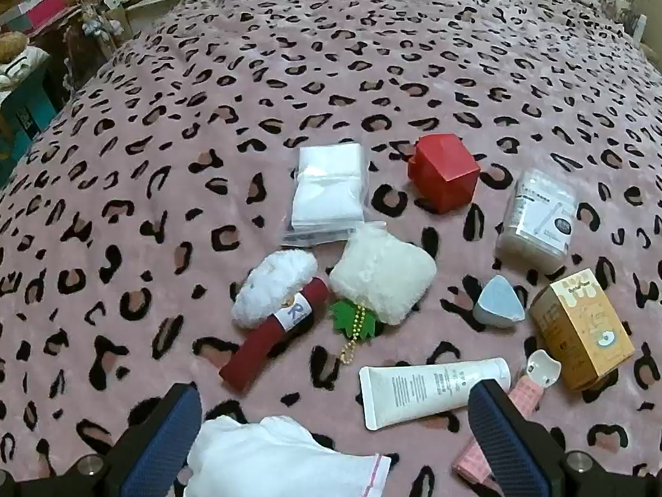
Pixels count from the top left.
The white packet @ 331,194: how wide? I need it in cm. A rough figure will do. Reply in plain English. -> Measured across, the white packet @ 331,194 comes to 6cm.
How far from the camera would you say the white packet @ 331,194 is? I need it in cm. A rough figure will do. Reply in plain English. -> The white packet @ 331,194 is at a depth of 30cm.
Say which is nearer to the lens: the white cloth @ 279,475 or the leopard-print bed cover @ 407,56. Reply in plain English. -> Measured from the camera, the closer of the white cloth @ 279,475 and the leopard-print bed cover @ 407,56 is the white cloth.
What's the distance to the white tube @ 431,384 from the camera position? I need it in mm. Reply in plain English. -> From where the picture was taken, the white tube @ 431,384 is about 241mm away.
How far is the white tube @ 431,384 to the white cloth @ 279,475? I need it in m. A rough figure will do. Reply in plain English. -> The distance from the white tube @ 431,384 to the white cloth @ 279,475 is 0.12m.
